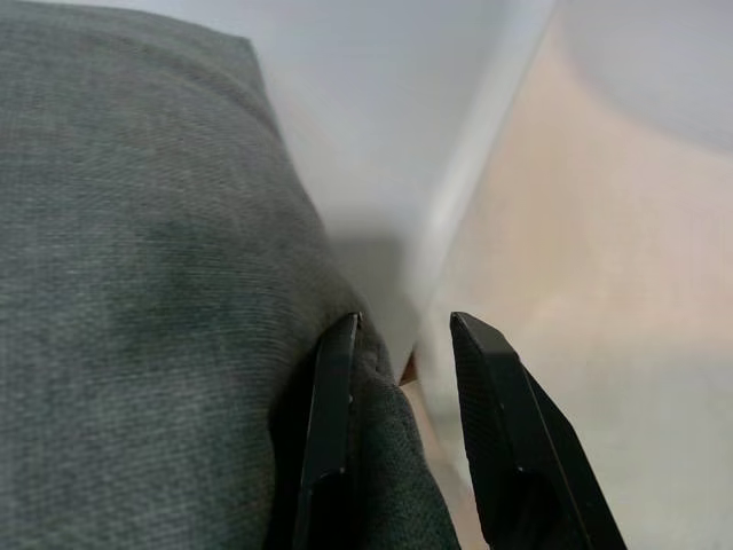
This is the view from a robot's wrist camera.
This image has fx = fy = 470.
Prompt: Tell me how much more distant pixel (118, 157) is than pixel (133, 461). Give it in cm. Leave out the unit.
Response: 2.5

Prompt: I want to know how far pixel (110, 319) is from the camera. Give it in cm. Leave out the unit.
Response: 6.7

Prompt: Is pixel (162, 476) less than 4 centimeters out from the lens?
Response: No.

Prompt: What depth would a depth sensor at the camera report for pixel (254, 350), in cm? Leave out the unit.
Response: 7.4

Prompt: How far away from the viewer does pixel (9, 327) sit, in cm? Leave out the unit.
Response: 6.3

